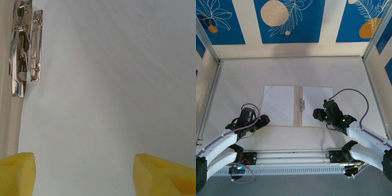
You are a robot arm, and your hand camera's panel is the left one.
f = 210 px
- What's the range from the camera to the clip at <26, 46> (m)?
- approximately 0.200 metres
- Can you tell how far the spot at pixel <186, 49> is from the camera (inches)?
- approximately 5.9 inches
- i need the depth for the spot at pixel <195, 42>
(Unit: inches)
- approximately 5.8 inches
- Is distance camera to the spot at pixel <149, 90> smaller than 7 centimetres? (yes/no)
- no
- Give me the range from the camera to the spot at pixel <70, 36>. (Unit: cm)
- approximately 18.6 centimetres
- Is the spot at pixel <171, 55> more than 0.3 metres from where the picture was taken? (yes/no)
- no
